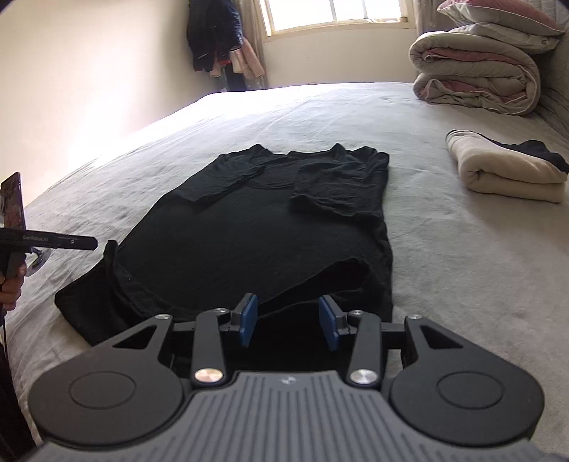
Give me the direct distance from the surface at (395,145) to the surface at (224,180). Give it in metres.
0.318 m
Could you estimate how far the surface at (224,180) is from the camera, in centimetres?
43.3 cm
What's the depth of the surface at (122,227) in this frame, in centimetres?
38.1 cm
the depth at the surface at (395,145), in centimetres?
44.3 cm
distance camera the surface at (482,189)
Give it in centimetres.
27.9 cm
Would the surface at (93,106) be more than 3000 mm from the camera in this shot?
No
